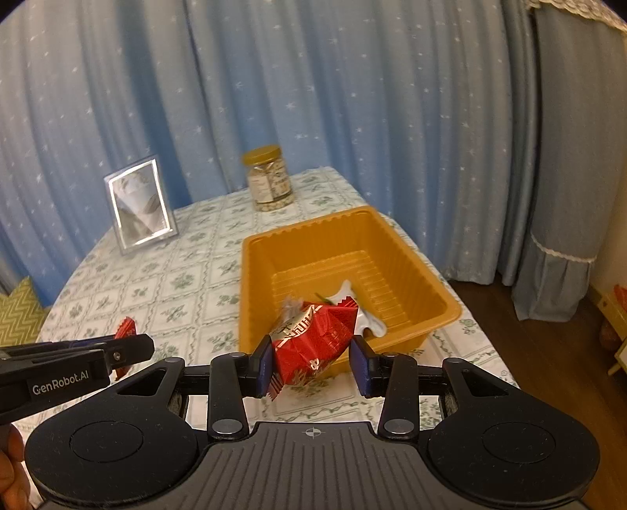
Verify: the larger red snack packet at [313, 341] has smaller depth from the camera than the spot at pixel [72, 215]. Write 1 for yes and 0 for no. 1
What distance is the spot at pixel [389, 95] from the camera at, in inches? 32.6
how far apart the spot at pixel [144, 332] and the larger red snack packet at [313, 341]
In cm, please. 39.4
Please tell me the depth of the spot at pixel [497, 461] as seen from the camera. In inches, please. 1.6
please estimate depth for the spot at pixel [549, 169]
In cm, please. 78.9
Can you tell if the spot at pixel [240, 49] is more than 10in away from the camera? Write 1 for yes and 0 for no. 1
